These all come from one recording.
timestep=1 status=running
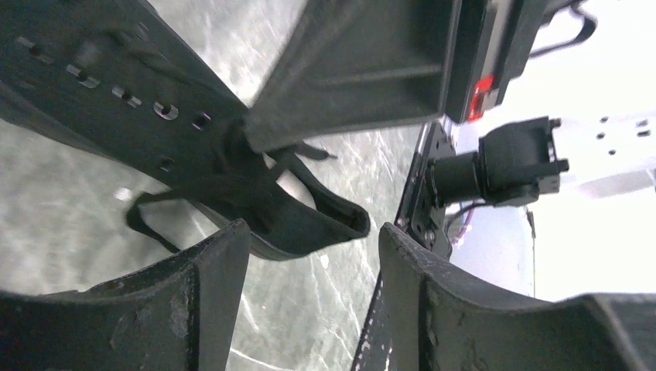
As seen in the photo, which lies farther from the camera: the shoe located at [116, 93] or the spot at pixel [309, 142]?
spot at pixel [309, 142]

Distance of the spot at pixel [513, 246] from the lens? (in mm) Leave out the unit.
693

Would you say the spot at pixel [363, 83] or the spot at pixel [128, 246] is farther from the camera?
spot at pixel [128, 246]

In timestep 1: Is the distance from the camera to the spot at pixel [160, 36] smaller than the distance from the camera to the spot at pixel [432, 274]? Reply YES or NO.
NO.

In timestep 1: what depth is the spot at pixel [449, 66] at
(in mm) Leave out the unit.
121

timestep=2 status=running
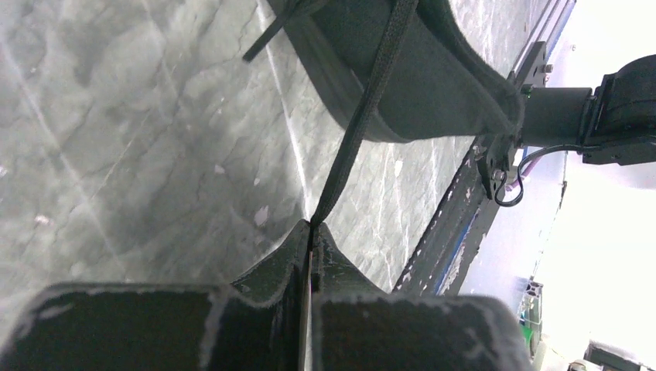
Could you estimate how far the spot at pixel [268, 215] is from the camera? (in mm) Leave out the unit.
144

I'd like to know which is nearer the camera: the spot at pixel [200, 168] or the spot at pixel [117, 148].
spot at pixel [117, 148]

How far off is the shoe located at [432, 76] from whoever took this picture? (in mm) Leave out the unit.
135

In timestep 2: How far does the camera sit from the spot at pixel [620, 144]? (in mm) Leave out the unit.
277

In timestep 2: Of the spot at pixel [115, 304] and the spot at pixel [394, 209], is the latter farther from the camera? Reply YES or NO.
YES.

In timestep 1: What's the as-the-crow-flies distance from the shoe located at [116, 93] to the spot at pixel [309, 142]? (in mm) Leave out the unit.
168

